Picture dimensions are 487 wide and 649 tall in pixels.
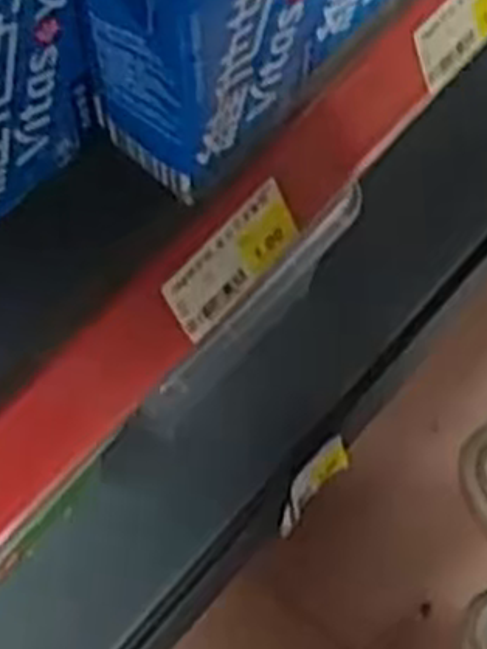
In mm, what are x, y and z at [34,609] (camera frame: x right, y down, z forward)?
(-108, 148, 608)

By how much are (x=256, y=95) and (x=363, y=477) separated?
0.443 metres

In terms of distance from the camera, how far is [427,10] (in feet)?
1.480

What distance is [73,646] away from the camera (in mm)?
613

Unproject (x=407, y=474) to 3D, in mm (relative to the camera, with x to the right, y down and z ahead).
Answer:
(110, 101, 792)

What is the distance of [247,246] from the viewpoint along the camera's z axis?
0.433 metres

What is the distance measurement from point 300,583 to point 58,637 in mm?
207

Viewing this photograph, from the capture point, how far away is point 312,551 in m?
0.775

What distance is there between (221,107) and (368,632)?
0.479m

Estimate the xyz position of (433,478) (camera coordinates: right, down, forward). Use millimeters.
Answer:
(128, 104, 791)

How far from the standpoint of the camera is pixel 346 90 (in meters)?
0.441

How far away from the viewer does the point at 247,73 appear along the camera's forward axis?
37.8 cm

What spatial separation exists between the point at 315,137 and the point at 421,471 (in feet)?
1.309

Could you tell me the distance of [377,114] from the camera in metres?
0.462

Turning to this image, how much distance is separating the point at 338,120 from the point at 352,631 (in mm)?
420

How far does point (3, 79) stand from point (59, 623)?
0.343 metres

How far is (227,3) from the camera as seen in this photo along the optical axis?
34.1cm

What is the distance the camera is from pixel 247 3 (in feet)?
1.144
